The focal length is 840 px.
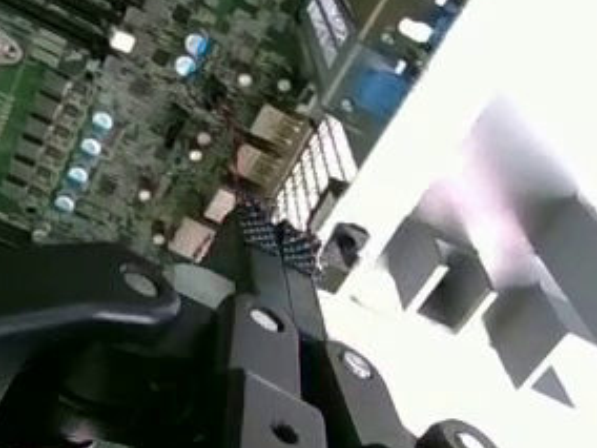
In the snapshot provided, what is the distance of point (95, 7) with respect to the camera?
1.064 feet

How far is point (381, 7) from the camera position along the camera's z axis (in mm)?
230

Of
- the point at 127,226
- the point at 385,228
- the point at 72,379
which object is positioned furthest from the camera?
the point at 127,226

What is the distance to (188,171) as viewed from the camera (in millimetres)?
360

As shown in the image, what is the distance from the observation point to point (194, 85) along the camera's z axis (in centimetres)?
34.4

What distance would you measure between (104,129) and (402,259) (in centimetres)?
15.0

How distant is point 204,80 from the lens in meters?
0.343

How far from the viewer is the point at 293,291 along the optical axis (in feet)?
0.477

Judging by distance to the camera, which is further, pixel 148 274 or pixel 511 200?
pixel 511 200

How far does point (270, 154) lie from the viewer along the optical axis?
34.3cm

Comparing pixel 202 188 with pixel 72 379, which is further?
pixel 202 188

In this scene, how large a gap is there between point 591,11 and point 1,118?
24.4 centimetres

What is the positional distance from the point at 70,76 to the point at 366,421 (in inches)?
10.31

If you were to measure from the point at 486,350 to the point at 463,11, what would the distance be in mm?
275

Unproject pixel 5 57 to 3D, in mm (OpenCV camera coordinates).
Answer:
(-117, -67, 331)

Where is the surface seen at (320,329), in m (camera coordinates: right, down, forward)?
(0.003, 0.017, 0.135)

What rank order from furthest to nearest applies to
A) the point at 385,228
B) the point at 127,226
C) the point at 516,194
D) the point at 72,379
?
the point at 516,194, the point at 127,226, the point at 385,228, the point at 72,379

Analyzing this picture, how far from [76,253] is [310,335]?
0.040 metres

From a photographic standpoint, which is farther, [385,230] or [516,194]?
[516,194]

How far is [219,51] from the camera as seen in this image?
34.0 cm

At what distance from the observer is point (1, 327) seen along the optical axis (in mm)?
89

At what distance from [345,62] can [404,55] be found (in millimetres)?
17

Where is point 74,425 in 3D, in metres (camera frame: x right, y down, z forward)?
(-0.029, 0.026, 0.104)
